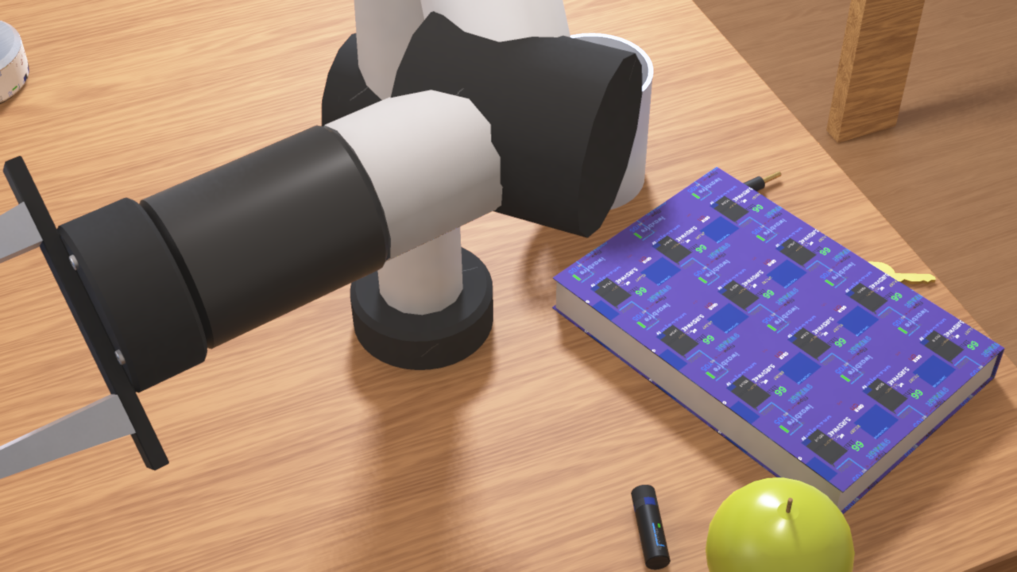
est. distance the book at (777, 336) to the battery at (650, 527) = 0.16 metres
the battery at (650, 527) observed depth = 0.84 metres
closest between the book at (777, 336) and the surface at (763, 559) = The surface at (763, 559)
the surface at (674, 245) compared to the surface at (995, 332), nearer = The surface at (674, 245)
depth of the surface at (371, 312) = 0.93 metres
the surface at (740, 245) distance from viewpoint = 0.98 metres
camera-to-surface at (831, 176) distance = 1.07 metres
